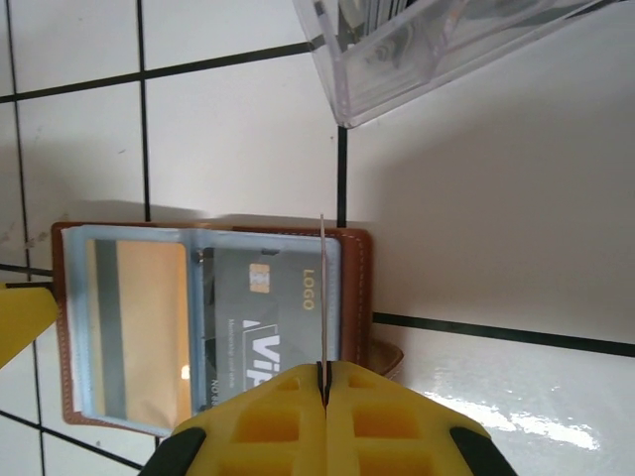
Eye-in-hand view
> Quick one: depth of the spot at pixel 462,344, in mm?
~133 millimetres.
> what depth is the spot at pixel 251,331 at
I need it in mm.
~153 millimetres.
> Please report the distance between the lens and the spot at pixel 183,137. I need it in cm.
~17.4 centimetres.
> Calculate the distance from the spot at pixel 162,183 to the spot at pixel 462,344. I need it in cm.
~14.5 centimetres.
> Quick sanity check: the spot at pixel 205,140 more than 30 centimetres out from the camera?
Nope.
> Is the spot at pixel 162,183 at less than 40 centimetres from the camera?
Yep.
